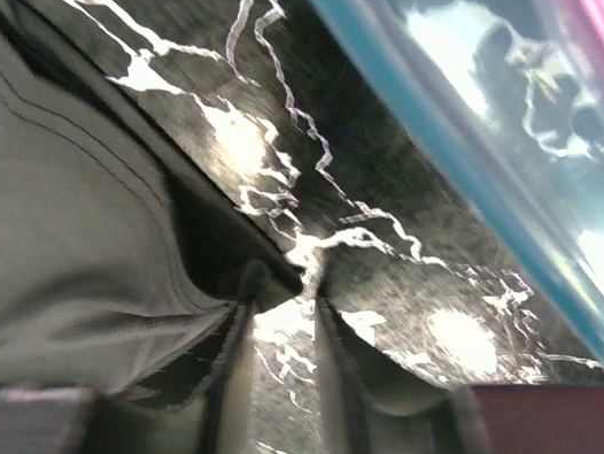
### Please tell me the depth of the surface at (x=492, y=364) as seen from the camera. I need it in cm. Just the number.
16

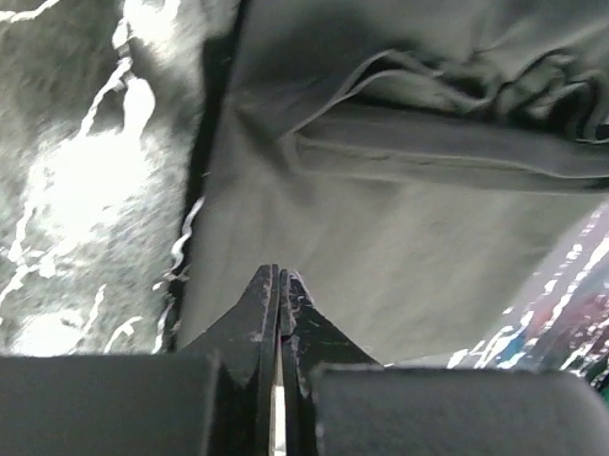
### Please tell me the depth of the surface at (x=304, y=19) as seen from the camera. I need it in cm. Just the number.
16

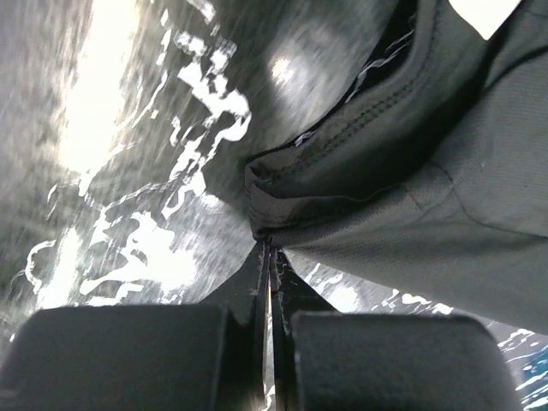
### Please tell me the depth of the surface at (x=472, y=249) as seen from the camera. I need it in cm. Just the number.
17

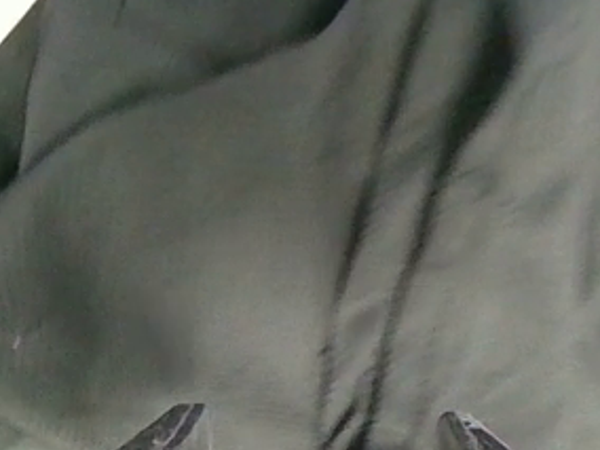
### Please tell me the depth of the surface at (x=554, y=9) as seen from the camera. I need it in cm. Just the number.
15

